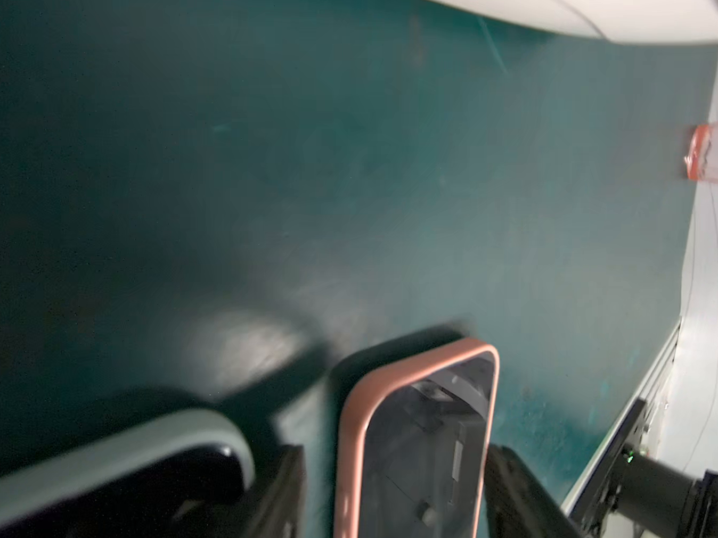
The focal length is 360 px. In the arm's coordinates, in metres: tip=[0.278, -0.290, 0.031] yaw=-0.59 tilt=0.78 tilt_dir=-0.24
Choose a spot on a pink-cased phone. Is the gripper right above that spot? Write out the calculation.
Pink-cased phone: at (435, 372)
Spot straight below the gripper: (367, 445)
Gap right in the picture: about 0.028 m
Gap up in the picture: about 0.012 m
Picture right, in the arm's axes = (cos(yaw), sin(yaw)) = (cos(-0.59), sin(-0.59)) = (0.831, -0.556)
Picture up, in the arm's axes = (-sin(yaw), cos(yaw)) = (0.556, 0.831)
Move = gap right * picture right + gap up * picture up = 0.028 * (0.831, -0.556) + 0.012 * (0.556, 0.831) = (0.030, -0.006) m
Target = tip + move = (0.278, -0.290) + (0.030, -0.006) = (0.308, -0.296) m
Distance to move = sqrt(0.030^2 + (-0.006)^2) = 0.031 m
Lined up (within 0.02 m)? 0.031 >= 0.02, so no
